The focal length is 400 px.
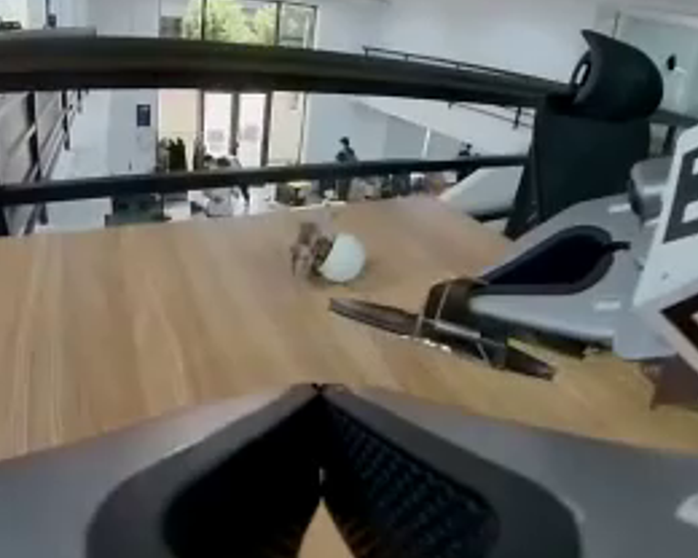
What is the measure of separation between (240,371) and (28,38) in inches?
21.61

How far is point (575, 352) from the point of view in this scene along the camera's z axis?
0.202m

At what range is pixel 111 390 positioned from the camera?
1.061 ft

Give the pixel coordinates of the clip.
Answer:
(422, 320)

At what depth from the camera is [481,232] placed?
740 millimetres

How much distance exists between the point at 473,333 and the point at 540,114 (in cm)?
64.0

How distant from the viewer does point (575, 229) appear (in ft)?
0.709

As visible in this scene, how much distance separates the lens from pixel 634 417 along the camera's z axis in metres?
0.381

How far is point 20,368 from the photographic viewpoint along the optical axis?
12.26 inches

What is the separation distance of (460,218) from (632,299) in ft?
2.061

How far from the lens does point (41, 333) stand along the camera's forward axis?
0.351 meters

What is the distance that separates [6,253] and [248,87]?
45.5cm

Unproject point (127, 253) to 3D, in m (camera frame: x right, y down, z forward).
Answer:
(-0.292, -0.026, 0.494)

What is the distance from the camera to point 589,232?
0.209 metres

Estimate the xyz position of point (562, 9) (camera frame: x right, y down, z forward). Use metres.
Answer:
(3.294, -3.866, 4.832)

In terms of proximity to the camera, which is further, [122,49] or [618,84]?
[618,84]

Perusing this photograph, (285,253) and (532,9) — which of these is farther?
(532,9)

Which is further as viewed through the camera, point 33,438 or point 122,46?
point 122,46
